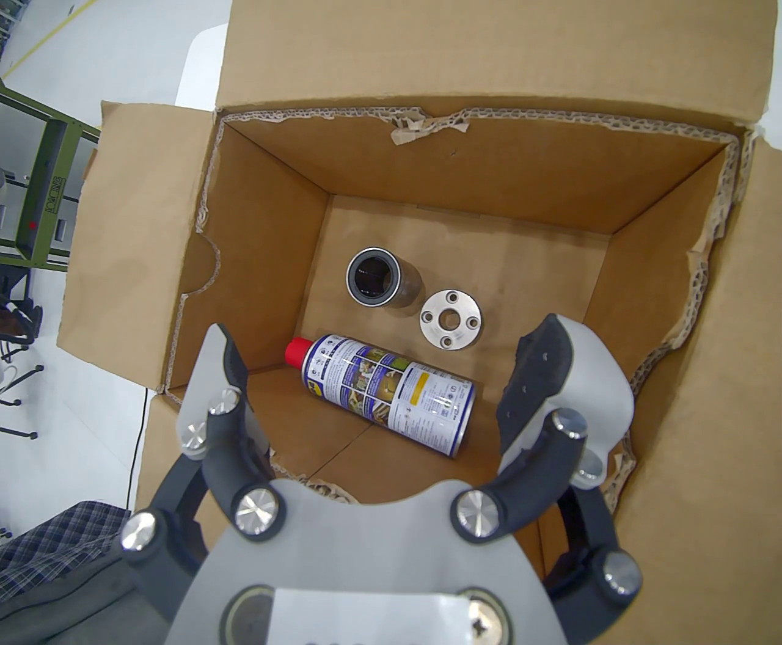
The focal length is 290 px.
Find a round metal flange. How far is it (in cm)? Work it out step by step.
Position in the image: (449, 319)
Opposite edges: (420, 325), (480, 315)
Apparent size = sqrt((480 - 420)**2 + (325 - 315)**2) = 61 px
Actual size ~ 5.6 cm
Distance from the camera = focal length * actual size / apparent size = 290 * 5.6 / 61 = 26.6 cm
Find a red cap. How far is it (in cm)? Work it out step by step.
Position in the image: (297, 348)
Opposite edges: (290, 365), (303, 338)
Apparent size = sqrt((303 - 290)**2 + (365 - 338)**2) = 30 px
Actual size ~ 3.1 cm
Distance from the camera = focal length * actual size / apparent size = 290 * 3.1 / 30 = 30.0 cm
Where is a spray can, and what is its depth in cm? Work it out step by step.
Position in the image: (419, 402)
Opposite edges: (364, 417), (392, 354)
Apparent size = sqrt((392 - 364)**2 + (417 - 354)**2) = 69 px
Actual size ~ 6.2 cm
Distance from the camera = focal length * actual size / apparent size = 290 * 6.2 / 69 = 26.1 cm
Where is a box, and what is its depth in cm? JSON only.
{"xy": [569, 157], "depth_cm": 14.6}
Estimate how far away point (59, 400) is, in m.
1.885
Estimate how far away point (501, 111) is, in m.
0.134
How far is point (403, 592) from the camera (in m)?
0.048
